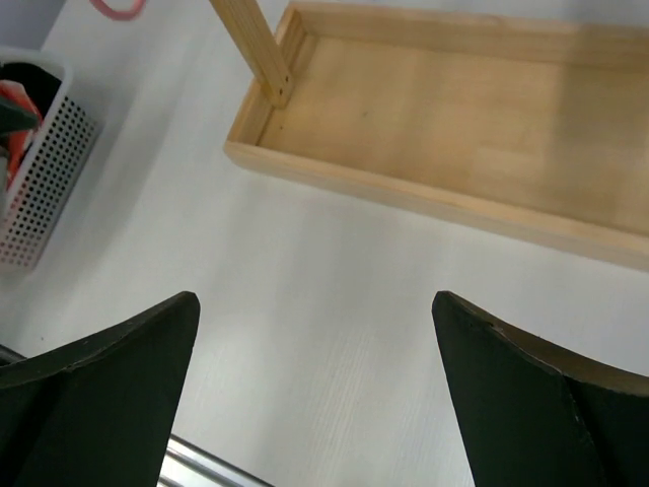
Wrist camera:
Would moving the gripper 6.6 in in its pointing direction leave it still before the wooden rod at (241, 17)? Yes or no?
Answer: Yes
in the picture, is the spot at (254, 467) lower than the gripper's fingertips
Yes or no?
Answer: Yes
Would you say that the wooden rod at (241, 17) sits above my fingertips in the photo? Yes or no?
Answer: Yes
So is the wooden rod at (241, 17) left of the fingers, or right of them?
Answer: Left
